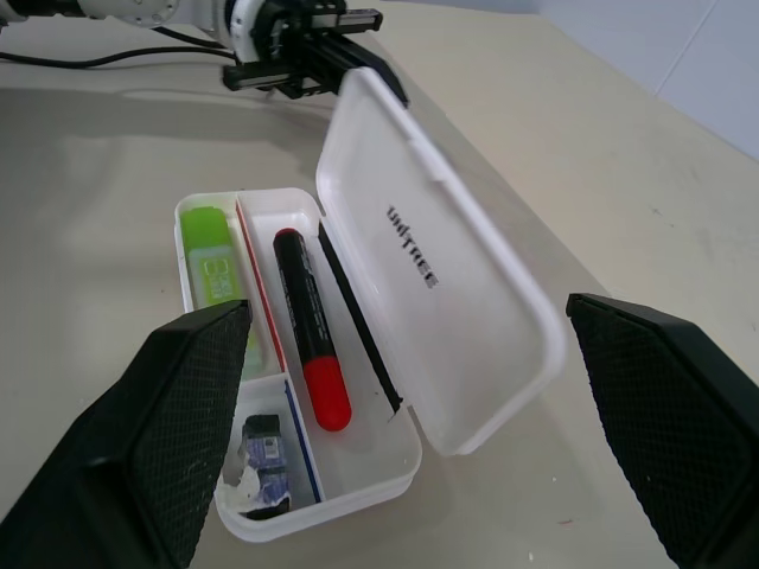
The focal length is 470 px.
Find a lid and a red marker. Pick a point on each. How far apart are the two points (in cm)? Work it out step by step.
Lid: at (470, 281), depth ≈ 19.3 cm
Red marker: at (323, 373), depth ≈ 22.3 cm
Offset across the image ≈ 7.8 cm
Depth offset = 22.3 − 19.3 = 3.0 cm
Straight-line distance = √(offset across the image² + depth offset²) = √(7.8² + 3.0²) = 8.4 cm
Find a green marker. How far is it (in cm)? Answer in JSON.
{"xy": [209, 251], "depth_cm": 25.6}
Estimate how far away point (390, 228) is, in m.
0.249
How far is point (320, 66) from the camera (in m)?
0.292
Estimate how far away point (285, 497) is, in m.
0.180
